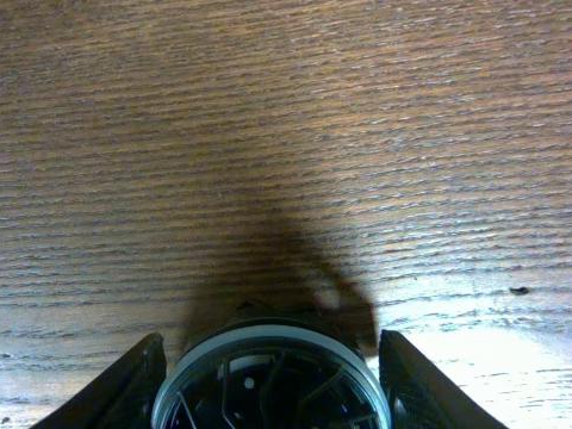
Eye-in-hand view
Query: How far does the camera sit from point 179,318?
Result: 10.0 cm
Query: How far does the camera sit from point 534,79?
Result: 9.6 cm
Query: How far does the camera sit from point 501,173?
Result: 9.9 cm
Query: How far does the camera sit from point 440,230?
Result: 10.0 cm
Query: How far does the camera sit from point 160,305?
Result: 10.0 cm
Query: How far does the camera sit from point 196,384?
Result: 8.2 cm
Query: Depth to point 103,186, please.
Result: 9.5 cm
